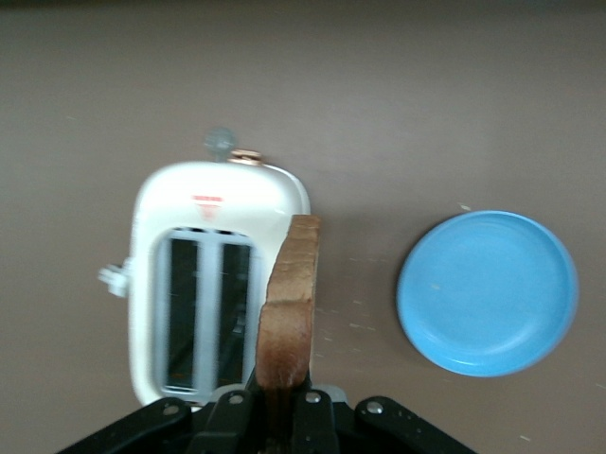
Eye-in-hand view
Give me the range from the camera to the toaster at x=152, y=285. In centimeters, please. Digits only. 28.5
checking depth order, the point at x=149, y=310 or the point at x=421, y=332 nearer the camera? point at x=149, y=310
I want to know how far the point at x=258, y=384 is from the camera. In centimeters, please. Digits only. 12.6
